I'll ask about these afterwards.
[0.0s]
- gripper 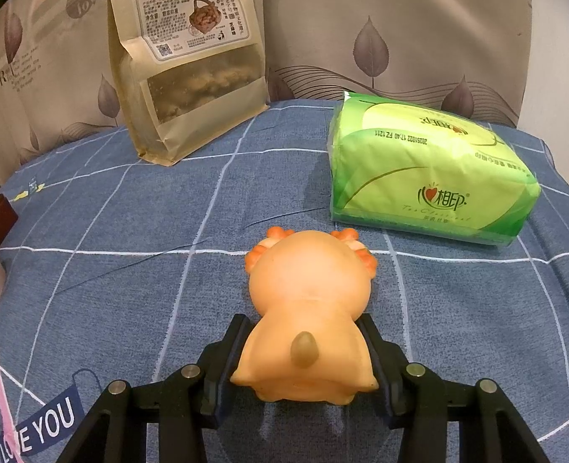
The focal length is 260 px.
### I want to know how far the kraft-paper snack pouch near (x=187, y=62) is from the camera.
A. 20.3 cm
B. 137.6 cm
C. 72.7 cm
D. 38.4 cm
A.

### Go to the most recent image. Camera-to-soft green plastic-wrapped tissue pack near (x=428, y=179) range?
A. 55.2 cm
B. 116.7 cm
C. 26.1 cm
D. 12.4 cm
D.

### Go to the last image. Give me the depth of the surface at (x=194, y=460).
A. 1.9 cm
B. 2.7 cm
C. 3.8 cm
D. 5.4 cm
C.

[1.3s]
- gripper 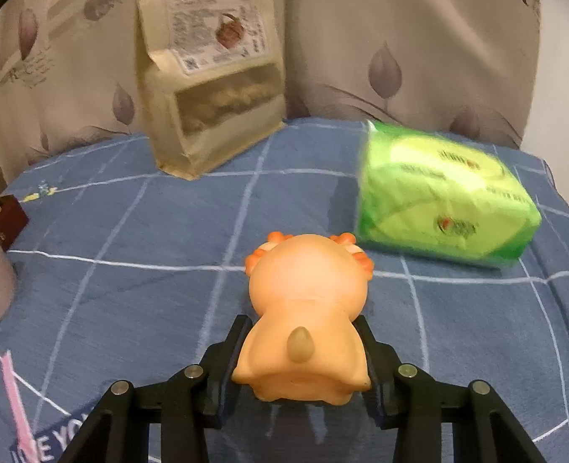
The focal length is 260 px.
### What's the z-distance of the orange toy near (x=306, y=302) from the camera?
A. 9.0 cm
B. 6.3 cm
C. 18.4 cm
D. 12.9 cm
A.

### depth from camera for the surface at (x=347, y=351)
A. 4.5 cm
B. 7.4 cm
B.

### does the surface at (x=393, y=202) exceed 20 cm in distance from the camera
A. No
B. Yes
A.

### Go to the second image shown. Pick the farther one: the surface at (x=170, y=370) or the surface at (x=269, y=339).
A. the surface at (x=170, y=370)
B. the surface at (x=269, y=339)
A.

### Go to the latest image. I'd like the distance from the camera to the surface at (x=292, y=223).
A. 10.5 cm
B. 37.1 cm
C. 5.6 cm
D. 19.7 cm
D.

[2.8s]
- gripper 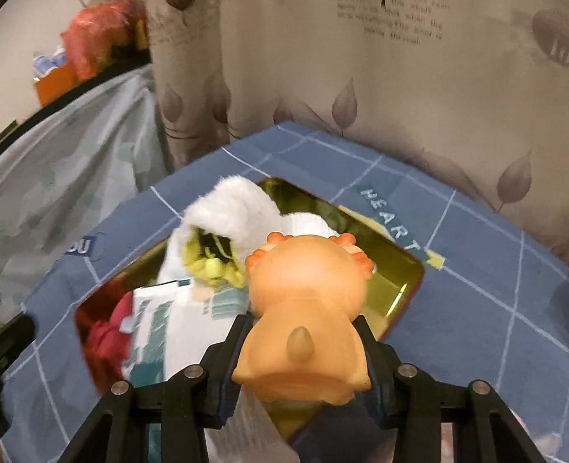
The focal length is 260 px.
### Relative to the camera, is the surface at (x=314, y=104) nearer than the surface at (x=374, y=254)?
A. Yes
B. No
B.

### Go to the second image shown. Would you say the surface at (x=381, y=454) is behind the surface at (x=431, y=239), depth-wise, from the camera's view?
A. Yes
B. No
B.

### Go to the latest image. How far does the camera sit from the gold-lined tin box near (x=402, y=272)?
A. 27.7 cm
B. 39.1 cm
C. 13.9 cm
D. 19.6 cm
D.

